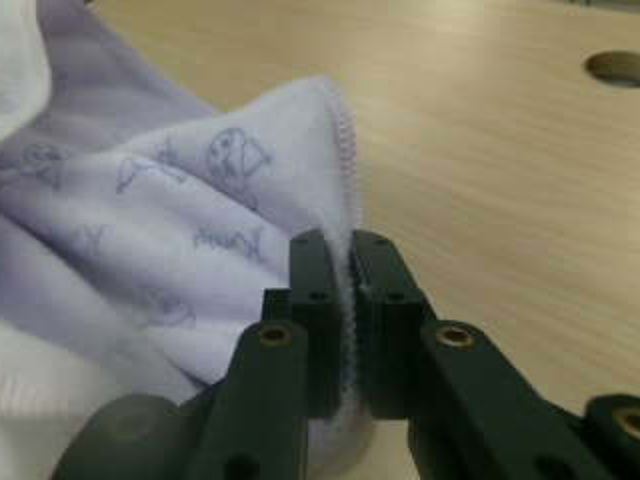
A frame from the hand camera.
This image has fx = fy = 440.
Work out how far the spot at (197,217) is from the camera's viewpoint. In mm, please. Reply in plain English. Measured from the camera, the spot at (197,217) is 170 millimetres away.
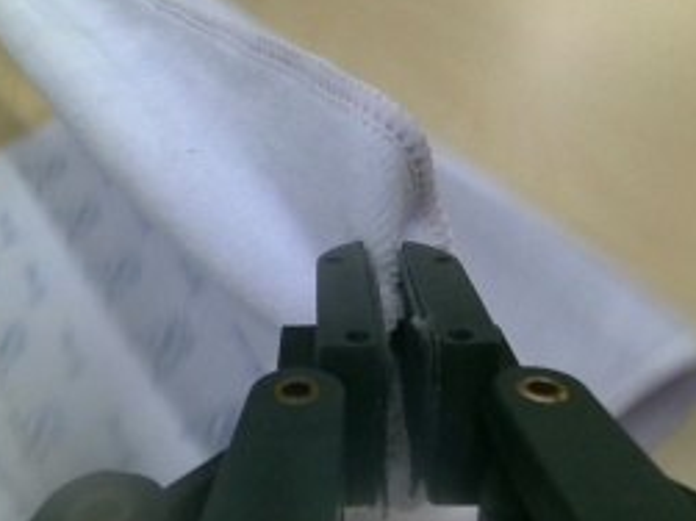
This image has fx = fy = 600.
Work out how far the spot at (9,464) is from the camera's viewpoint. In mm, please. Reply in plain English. Measured from the camera, the spot at (9,464) is 236 millimetres away.
